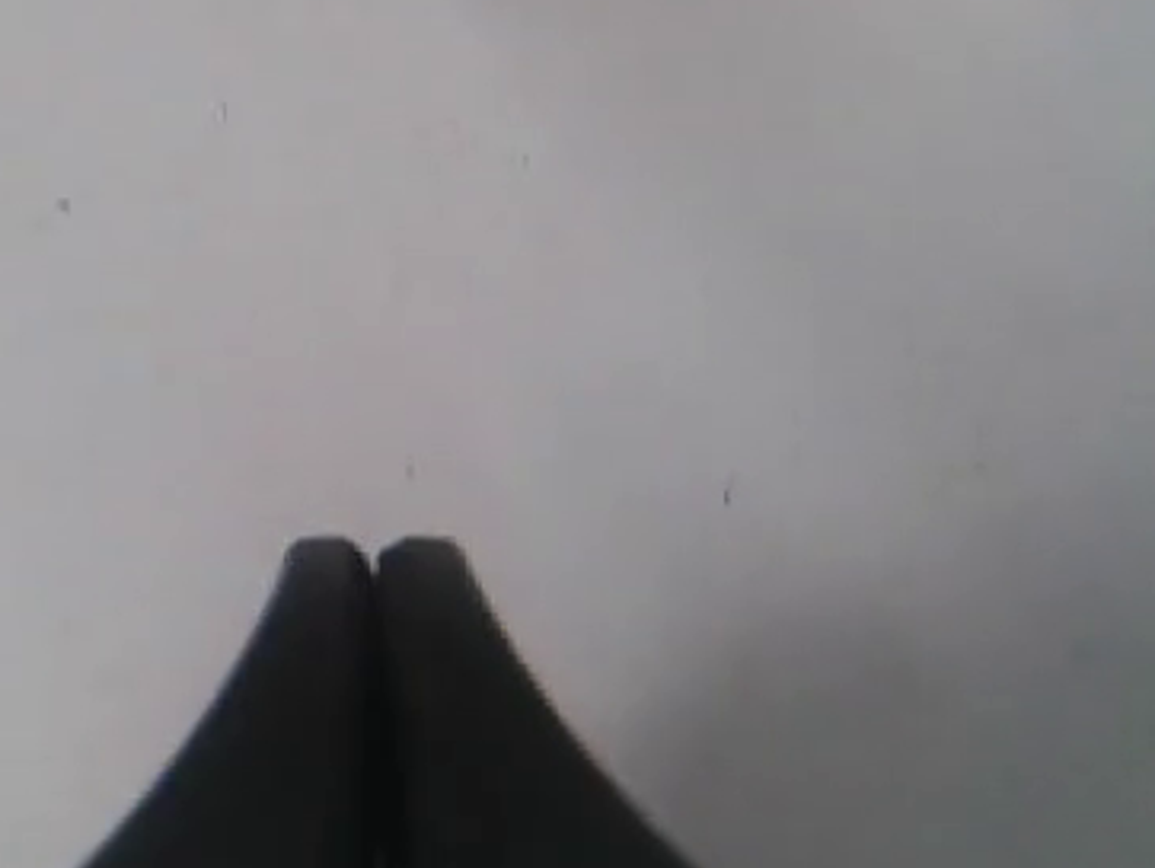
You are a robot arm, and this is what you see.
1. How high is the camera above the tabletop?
0.193 m
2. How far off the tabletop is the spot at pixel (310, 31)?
0.000 m
